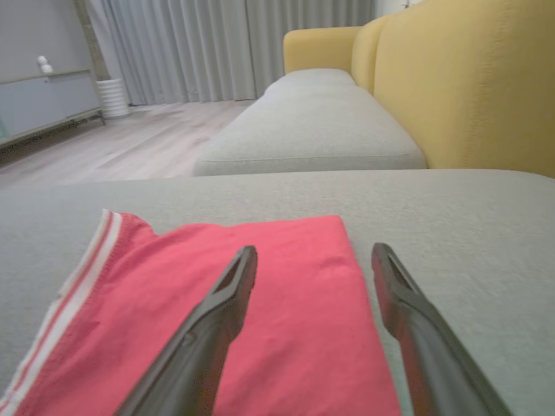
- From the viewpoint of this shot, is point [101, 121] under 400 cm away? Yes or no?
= yes
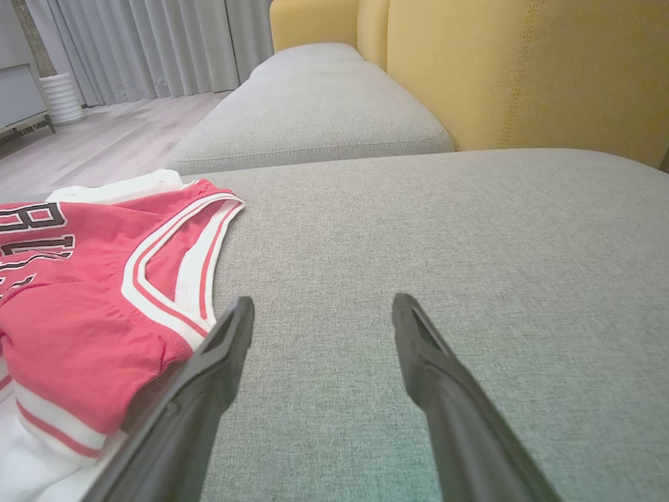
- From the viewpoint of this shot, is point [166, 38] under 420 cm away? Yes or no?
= yes
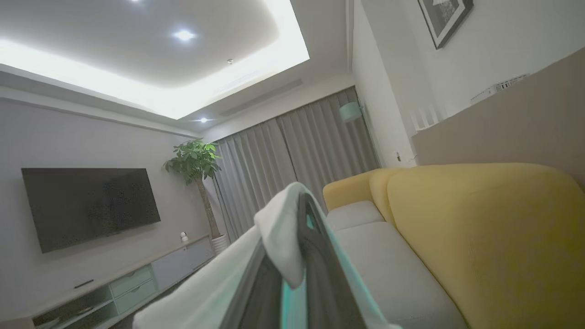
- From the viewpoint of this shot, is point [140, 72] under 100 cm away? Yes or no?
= no
